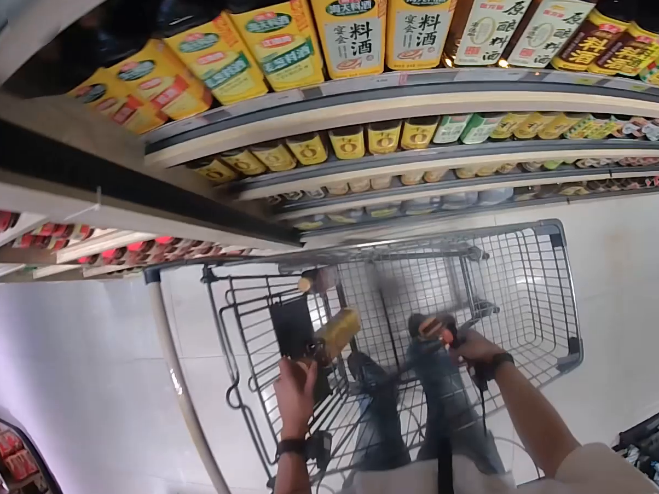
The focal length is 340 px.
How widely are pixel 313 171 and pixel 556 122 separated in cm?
50.7

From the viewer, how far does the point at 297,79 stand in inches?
13.48

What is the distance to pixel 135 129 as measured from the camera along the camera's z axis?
38.1 centimetres

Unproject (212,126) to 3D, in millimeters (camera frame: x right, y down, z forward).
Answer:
(-152, -154, 396)

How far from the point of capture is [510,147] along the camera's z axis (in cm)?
65.4

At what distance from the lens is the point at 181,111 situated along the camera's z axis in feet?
1.20

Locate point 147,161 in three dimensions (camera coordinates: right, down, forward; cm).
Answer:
(-25.6, -11.8, 41.2)

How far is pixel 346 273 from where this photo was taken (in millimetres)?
1004

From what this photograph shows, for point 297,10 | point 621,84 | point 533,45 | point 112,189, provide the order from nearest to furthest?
point 297,10, point 533,45, point 621,84, point 112,189

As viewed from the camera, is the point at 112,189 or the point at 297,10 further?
the point at 112,189

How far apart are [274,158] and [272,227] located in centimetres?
65.5

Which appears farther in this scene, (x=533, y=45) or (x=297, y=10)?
(x=533, y=45)

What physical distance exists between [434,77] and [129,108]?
366 millimetres

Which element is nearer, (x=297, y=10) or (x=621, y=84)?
(x=297, y=10)

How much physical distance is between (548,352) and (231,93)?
0.91 m

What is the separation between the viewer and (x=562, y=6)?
0.672 feet

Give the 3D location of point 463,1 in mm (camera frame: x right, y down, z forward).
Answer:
(117, -234, 236)

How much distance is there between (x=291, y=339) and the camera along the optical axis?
0.73 m

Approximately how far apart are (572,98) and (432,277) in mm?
1313

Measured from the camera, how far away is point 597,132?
54.3 centimetres

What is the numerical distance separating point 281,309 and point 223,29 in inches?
23.72

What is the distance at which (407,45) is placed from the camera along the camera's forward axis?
0.986 ft

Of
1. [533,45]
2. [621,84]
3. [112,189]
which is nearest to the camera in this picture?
[533,45]
